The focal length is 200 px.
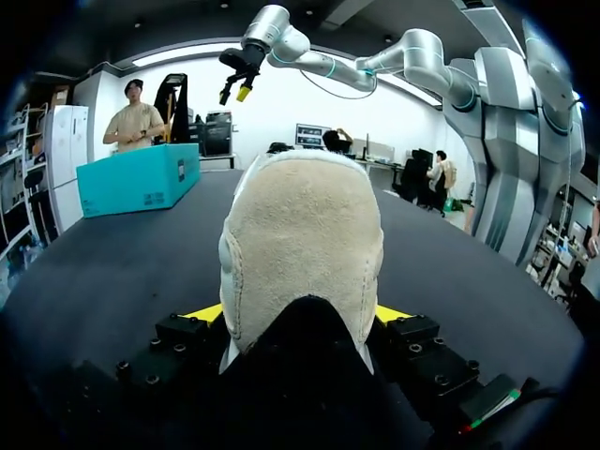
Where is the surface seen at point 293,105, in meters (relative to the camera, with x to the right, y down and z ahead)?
(-0.073, -1.983, 2.720)

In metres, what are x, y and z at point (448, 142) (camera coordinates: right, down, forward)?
(3.719, -2.151, 3.512)

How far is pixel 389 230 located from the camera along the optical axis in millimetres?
334

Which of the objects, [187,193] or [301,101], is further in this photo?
[301,101]

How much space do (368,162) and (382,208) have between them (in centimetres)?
286.2

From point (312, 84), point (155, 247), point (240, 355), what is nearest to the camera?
point (240, 355)

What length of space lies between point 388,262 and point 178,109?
255.5 cm

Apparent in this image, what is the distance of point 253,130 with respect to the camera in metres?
2.72

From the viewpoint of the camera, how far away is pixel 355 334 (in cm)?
6.9

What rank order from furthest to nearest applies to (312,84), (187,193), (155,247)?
(312,84)
(187,193)
(155,247)

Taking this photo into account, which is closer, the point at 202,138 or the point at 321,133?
the point at 202,138

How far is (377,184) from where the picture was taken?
3450 millimetres

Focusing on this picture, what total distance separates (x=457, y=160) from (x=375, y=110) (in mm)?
2614

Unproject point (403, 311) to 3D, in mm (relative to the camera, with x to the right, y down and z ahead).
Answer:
(98, 77, 156)

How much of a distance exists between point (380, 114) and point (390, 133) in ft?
1.46

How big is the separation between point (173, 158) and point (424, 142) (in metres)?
4.92

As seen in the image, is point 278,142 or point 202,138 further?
point 278,142

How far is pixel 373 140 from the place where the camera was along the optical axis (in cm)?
329.7

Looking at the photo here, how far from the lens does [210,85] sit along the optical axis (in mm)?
2241

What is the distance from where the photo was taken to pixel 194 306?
0.483ft

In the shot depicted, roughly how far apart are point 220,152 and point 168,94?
44.47 inches

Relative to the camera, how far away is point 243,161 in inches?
112.96

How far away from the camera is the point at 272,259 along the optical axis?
0.222ft
